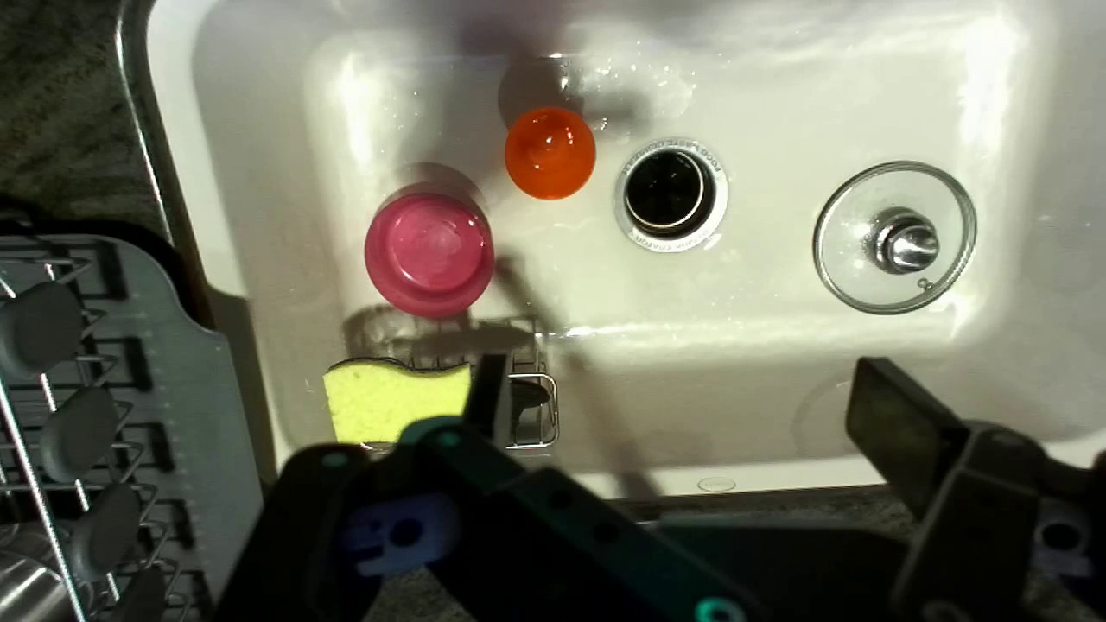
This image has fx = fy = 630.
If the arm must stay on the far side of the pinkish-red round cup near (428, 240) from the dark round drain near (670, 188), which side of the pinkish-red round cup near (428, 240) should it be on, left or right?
Left
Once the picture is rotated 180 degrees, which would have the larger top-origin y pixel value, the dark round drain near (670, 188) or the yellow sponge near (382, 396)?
The dark round drain
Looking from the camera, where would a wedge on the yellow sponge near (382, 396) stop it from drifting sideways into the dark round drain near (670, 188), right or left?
Right
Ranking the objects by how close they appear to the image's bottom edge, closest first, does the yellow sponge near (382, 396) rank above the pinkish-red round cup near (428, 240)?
Yes
